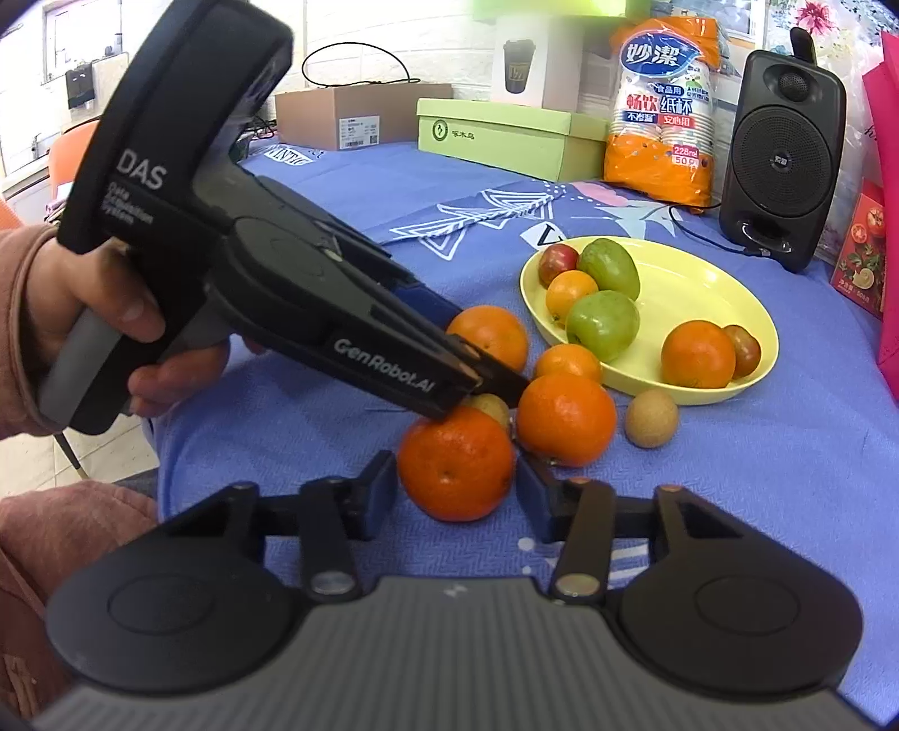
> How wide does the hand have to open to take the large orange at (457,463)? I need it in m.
0.035 m wide.
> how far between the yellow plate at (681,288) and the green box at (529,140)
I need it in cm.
The distance is about 31.5 cm.
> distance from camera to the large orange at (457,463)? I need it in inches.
That's 4.6 in.
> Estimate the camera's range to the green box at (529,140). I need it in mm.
Close to 490 mm.
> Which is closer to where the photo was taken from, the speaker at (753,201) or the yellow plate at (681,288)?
The nearer one is the yellow plate.
